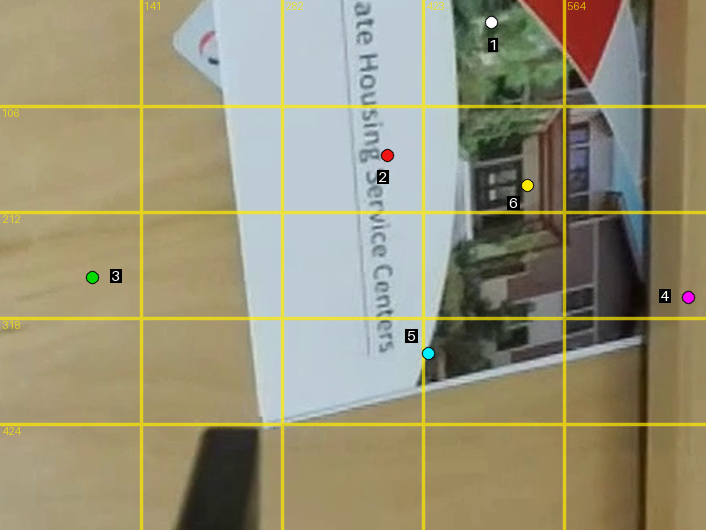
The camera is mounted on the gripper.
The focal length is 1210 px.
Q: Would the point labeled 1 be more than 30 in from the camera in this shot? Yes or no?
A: No.
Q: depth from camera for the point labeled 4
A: 14.1 in.
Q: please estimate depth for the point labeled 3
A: 12.9 in.
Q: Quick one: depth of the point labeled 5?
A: 14.6 in.
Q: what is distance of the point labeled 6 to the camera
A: 14.4 in.
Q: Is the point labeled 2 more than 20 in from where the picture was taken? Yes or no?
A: No.
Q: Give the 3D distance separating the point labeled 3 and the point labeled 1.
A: 5.2 in.
